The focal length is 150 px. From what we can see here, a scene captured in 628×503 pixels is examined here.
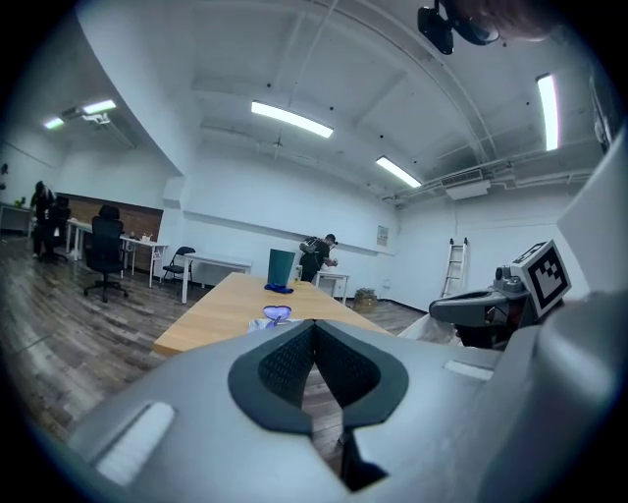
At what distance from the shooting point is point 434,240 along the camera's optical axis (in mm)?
3187

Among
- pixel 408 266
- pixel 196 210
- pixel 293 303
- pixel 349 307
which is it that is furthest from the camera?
pixel 408 266

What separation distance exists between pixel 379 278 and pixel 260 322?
425.3 cm

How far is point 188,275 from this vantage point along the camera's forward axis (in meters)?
2.273

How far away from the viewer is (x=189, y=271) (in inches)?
85.54

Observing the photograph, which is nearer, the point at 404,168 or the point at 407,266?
the point at 404,168

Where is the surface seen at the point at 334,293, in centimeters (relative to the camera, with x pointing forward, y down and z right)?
(350.4, 113.3, 51.7)

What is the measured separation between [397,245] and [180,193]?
5.613 meters

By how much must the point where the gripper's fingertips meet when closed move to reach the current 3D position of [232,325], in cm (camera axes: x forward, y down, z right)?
(31.4, 21.0, -27.8)

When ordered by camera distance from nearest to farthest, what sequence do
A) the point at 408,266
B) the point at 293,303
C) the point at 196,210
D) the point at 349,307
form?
the point at 293,303
the point at 196,210
the point at 349,307
the point at 408,266

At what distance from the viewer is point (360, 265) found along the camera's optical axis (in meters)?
3.839

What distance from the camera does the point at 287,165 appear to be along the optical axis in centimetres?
306.0

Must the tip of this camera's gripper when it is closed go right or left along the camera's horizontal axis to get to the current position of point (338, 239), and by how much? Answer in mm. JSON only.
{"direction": "right", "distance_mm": 603}

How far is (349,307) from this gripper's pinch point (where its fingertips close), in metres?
3.507

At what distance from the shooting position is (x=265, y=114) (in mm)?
1538

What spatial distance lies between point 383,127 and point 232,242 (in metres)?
3.599

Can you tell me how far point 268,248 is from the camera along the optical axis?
10.079 ft

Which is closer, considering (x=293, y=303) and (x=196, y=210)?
(x=293, y=303)

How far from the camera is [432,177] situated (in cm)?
293.1

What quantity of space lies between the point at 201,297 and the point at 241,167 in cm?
261.1

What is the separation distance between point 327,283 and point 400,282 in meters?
2.248

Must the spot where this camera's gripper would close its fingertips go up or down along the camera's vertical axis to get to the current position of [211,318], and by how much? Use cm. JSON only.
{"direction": "down", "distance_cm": 19.5}

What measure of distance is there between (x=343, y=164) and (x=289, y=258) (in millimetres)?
2971

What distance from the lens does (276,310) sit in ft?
1.693

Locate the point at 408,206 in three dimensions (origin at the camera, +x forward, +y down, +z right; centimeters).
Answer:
(407.5, -126.0, 299.4)

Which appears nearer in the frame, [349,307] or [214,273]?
[214,273]

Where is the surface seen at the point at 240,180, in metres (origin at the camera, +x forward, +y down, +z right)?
(2.705, -1.368, -1.475)
